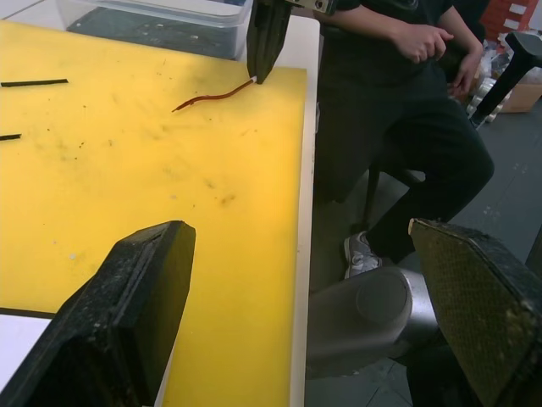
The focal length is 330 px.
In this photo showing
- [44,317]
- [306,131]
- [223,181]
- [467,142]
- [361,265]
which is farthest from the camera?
[361,265]

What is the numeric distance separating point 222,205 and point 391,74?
81.9 centimetres

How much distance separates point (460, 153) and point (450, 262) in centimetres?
89.3

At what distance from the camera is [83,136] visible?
0.246 m

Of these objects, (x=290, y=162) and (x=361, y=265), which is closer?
(x=290, y=162)

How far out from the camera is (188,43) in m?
0.367

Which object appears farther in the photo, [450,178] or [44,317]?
[450,178]

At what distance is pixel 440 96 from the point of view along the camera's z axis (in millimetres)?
901

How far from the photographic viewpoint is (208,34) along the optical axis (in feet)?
1.166

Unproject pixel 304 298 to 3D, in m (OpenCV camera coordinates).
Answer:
(0.018, 0.054, 0.185)

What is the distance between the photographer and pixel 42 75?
11.62 inches

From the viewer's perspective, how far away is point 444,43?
790 mm

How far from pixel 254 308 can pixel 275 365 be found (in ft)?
0.100

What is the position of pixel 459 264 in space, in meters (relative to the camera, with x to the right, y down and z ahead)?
(0.044, 0.015, 0.077)

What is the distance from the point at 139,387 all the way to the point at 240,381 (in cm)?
10.0

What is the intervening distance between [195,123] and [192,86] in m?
0.063

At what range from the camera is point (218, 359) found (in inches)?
6.09

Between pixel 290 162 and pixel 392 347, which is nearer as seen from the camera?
pixel 290 162

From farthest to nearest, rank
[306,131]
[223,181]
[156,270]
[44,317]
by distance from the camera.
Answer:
[306,131]
[223,181]
[44,317]
[156,270]

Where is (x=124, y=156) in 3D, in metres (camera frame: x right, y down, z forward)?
(-0.105, -0.032, 0.237)

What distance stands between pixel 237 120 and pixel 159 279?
0.237m

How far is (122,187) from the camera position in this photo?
216 millimetres

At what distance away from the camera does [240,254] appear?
0.643ft
